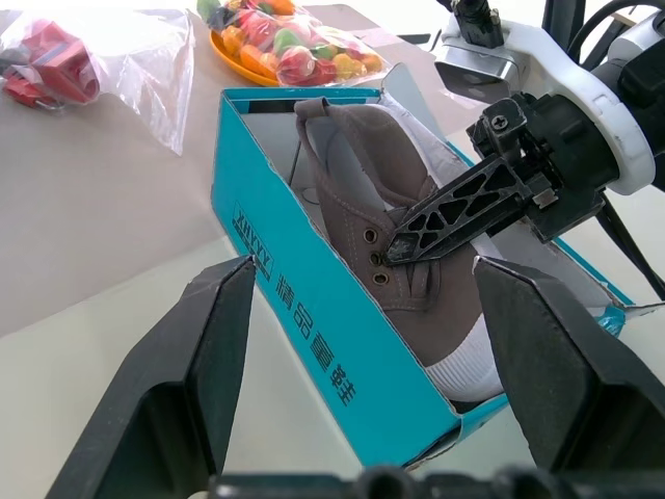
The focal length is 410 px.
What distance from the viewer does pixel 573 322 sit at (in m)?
0.068

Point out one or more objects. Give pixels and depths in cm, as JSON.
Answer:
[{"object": "shoe", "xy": [384, 224], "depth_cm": 22.0}]

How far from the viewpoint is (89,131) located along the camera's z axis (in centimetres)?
32.4

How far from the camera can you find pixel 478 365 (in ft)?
0.573

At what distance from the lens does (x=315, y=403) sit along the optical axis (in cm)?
22.2

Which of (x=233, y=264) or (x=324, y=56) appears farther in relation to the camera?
(x=324, y=56)

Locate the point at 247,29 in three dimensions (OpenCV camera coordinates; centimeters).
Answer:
(-9.6, -25.1, 45.9)

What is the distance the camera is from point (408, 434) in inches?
6.53

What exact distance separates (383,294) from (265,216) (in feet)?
0.258

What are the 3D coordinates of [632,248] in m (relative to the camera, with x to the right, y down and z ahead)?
(0.168, -0.001, 0.226)

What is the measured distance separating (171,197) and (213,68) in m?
0.218

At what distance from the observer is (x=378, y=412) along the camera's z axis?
18.1cm

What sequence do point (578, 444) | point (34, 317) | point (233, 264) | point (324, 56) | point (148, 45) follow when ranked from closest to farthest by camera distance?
point (578, 444) < point (233, 264) < point (34, 317) < point (148, 45) < point (324, 56)

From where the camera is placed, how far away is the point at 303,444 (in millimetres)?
206

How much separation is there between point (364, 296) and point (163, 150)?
0.810ft

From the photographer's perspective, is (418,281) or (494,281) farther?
(418,281)

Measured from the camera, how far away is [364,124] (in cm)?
23.9

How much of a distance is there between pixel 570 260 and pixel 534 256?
0.018 m
